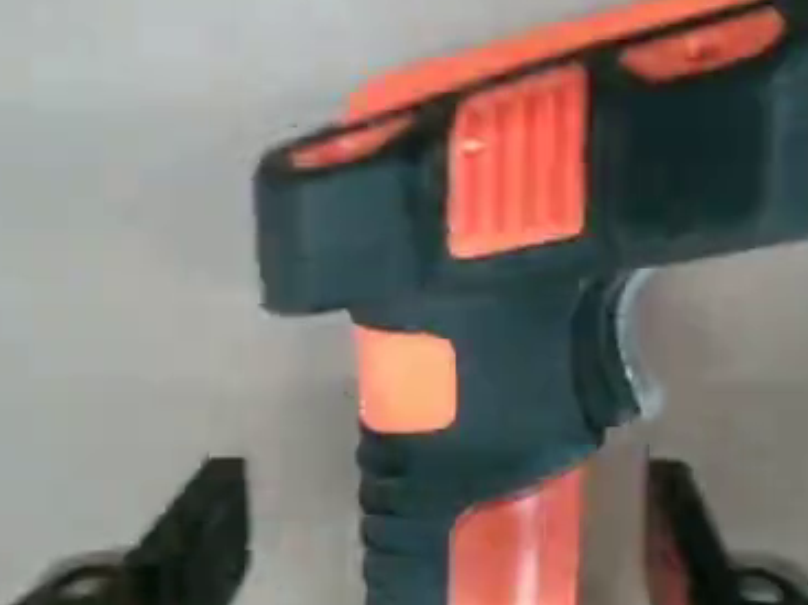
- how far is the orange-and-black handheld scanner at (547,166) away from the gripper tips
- 7 cm
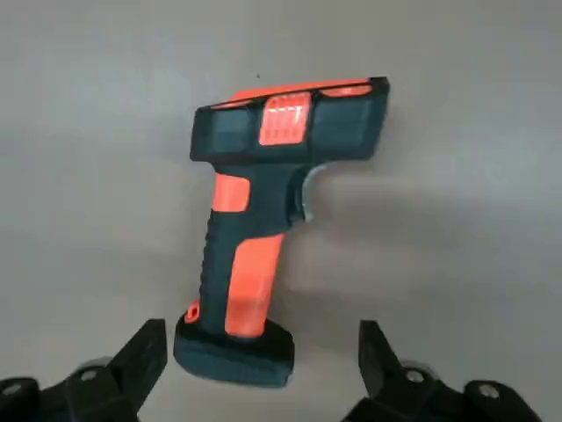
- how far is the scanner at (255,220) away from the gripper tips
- 5 cm
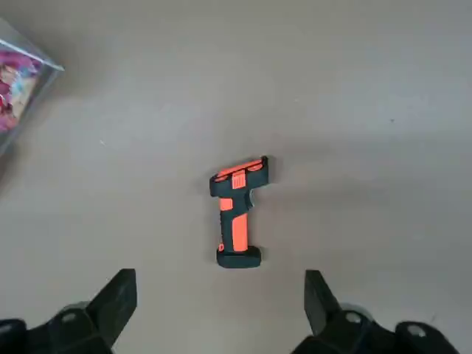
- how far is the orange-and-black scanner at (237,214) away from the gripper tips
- 32 cm
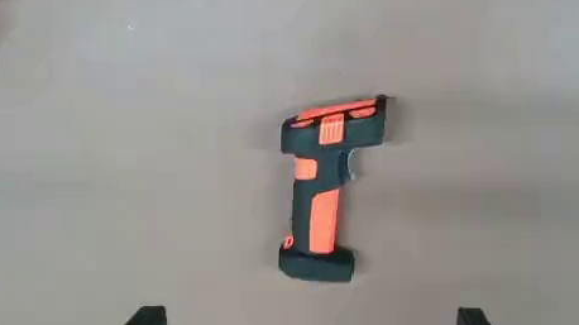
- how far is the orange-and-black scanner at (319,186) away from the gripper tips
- 32 cm
